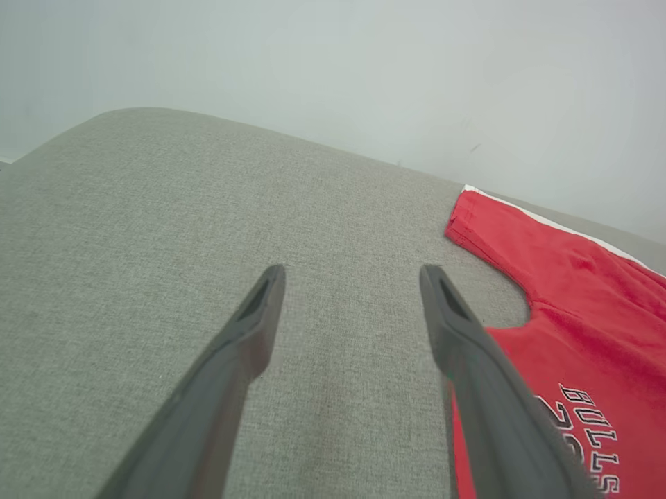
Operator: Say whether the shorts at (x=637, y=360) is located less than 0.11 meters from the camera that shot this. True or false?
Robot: false
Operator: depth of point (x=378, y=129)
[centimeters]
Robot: Estimated at 54.6 centimeters.
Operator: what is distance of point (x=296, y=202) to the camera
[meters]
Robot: Around 0.279 meters.
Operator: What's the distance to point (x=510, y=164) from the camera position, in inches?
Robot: About 22.4 inches from the camera.
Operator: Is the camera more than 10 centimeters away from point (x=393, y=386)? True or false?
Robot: true
